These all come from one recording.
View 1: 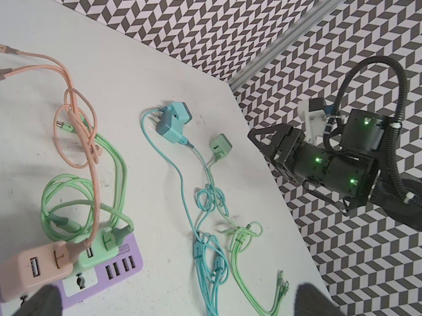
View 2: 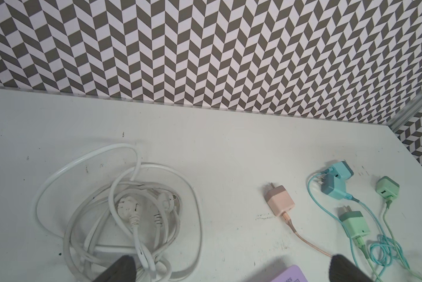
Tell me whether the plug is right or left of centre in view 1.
left
